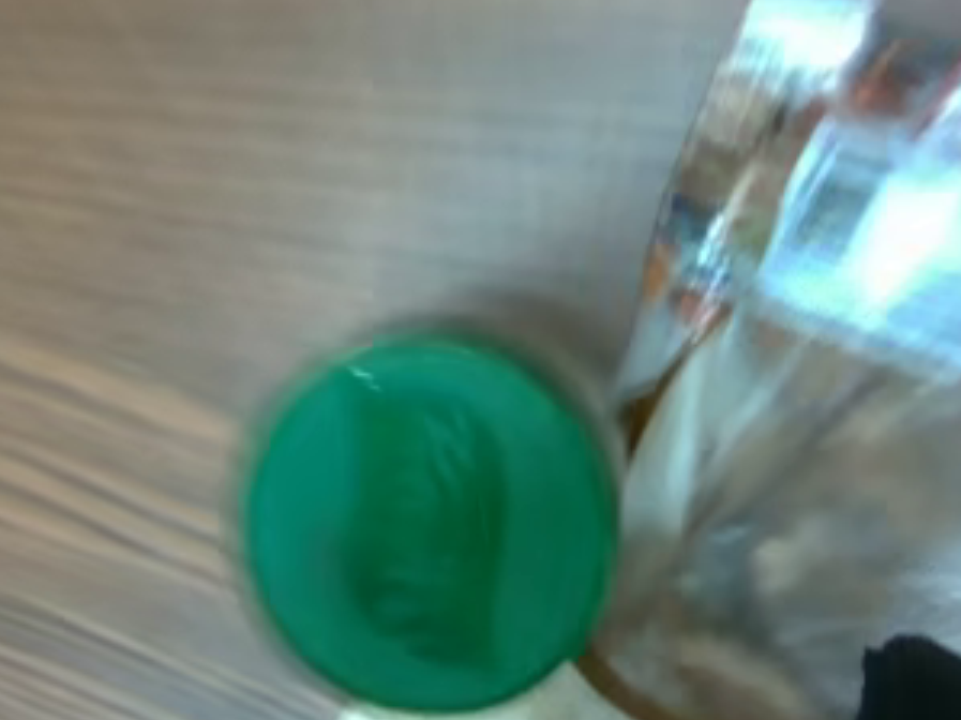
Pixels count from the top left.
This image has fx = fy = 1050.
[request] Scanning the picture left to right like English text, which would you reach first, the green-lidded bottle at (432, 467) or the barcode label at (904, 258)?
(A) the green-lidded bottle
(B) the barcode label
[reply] (A) the green-lidded bottle
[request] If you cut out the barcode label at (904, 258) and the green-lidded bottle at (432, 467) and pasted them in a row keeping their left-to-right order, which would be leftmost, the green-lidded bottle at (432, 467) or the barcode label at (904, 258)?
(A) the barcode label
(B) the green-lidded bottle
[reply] (B) the green-lidded bottle
